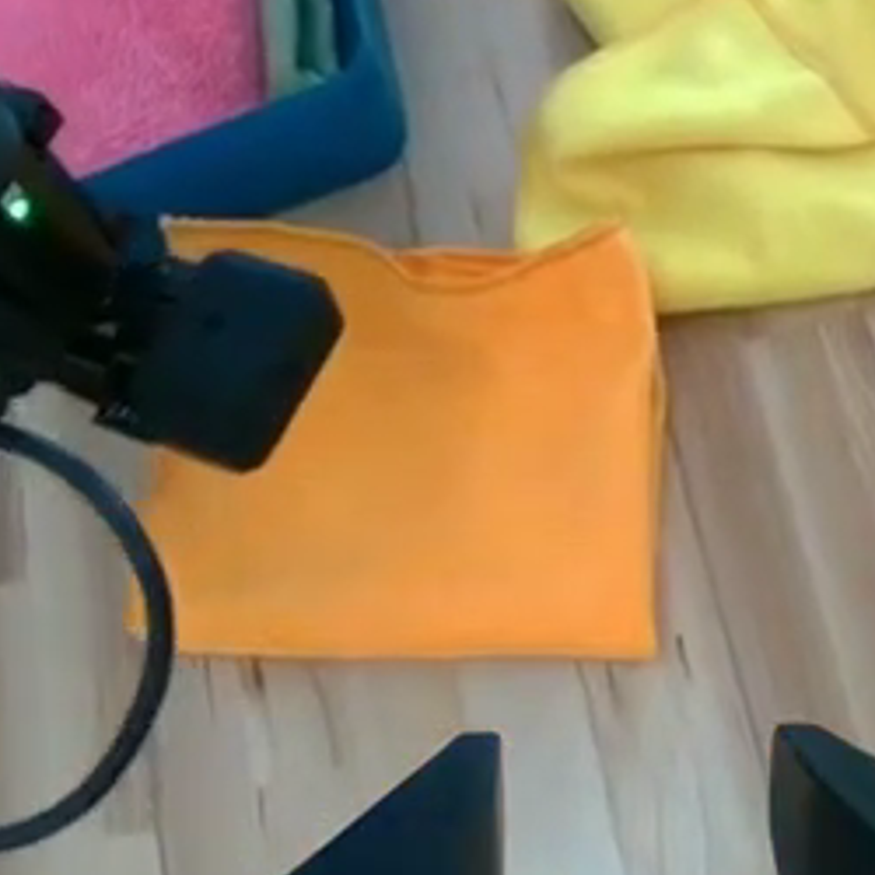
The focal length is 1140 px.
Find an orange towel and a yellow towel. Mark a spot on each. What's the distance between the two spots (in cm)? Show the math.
Orange towel: at (432, 533), depth ≈ 41.9 cm
Yellow towel: at (761, 131), depth ≈ 39.6 cm
Gap in the image plane ≈ 18.3 cm
Depth gap = 41.9 - 39.6 = 2.3 cm
Distance = √(gap in the image plane² + depth gap²) = √(18.3² + 2.3²) = 18.4 cm
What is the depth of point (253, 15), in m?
0.491
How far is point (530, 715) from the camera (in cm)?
40.8
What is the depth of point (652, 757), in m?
0.394
